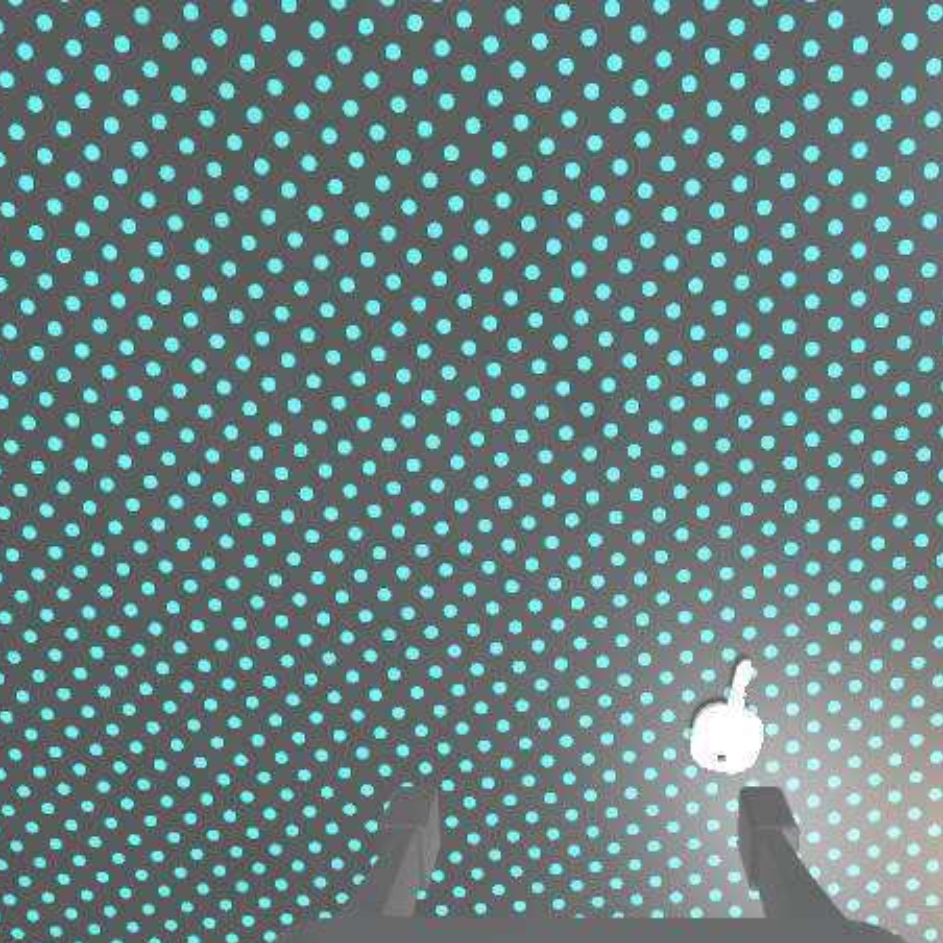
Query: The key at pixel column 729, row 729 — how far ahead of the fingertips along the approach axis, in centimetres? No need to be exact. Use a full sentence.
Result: For the fingertips to be even with the key at pixel column 729, row 729, the arm must advance 11 cm.
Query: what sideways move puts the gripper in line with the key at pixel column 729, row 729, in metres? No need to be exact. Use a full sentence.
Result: Measured sideways from the fingers, the position of the key at pixel column 729, row 729 is 0.06 m to the right.
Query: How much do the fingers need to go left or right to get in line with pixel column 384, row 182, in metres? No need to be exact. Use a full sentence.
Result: The sideways correction needed to align the end effector with pixel column 384, row 182 is 0.07 m to the left.
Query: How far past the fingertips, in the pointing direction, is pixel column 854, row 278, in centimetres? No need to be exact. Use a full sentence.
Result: Counting only the direction the gripper points, pixel column 854, row 278 is ahead of the jaw tips by 12 cm.
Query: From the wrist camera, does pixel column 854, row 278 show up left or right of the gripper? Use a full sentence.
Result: With respect to the fingers, pixel column 854, row 278 is located on the right.
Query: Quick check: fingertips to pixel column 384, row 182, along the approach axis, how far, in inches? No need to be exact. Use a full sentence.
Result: The approach depth from the fingertips to pixel column 384, row 182 is about 5 in.
